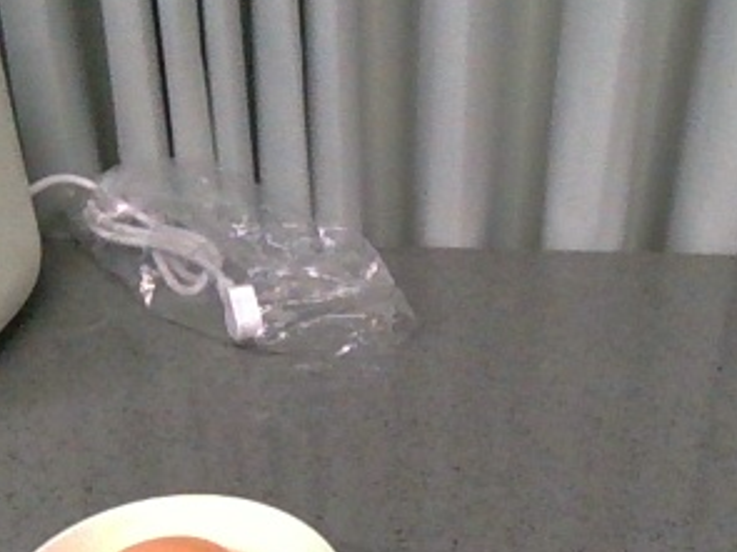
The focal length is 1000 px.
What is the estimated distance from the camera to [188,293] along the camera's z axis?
65.4cm

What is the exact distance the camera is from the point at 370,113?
2.366ft

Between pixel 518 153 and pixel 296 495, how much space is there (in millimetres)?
367

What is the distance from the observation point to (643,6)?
2.157ft

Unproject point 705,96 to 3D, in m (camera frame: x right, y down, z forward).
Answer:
(0.233, -0.123, 0.698)

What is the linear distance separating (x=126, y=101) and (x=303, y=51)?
0.14 meters

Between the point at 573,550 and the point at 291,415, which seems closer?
the point at 573,550

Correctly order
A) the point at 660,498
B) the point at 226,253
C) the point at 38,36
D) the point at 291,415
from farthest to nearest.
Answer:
the point at 38,36 → the point at 226,253 → the point at 291,415 → the point at 660,498

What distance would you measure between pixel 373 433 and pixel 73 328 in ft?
0.73

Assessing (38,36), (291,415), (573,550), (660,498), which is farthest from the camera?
(38,36)

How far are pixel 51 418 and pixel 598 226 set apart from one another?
0.41m

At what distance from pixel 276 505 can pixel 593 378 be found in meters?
0.21

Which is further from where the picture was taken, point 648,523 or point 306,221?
point 306,221

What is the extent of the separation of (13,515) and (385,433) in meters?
0.18

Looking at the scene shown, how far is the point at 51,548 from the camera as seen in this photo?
350 millimetres

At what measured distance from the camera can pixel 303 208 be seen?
0.75 m

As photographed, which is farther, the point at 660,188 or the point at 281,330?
the point at 660,188

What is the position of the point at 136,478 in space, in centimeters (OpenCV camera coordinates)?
(-11.3, 9.8, 47.7)

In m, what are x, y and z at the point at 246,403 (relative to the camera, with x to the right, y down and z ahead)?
(-0.067, 0.070, 0.541)

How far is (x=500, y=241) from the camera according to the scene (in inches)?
30.27

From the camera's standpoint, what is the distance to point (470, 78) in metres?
0.69

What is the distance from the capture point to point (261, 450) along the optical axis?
49.9 cm

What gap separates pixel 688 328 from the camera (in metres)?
0.62
